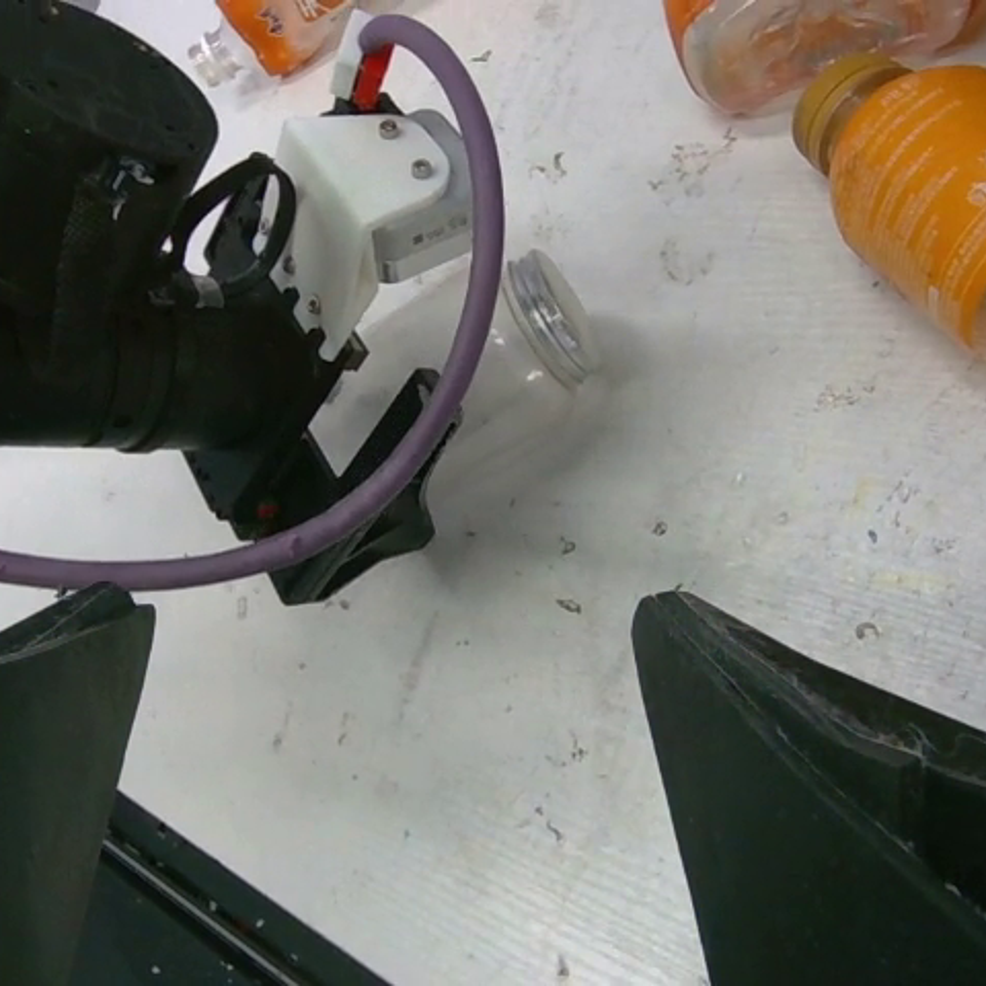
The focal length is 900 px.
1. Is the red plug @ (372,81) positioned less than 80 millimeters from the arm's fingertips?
No
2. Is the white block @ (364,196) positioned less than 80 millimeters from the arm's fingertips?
No
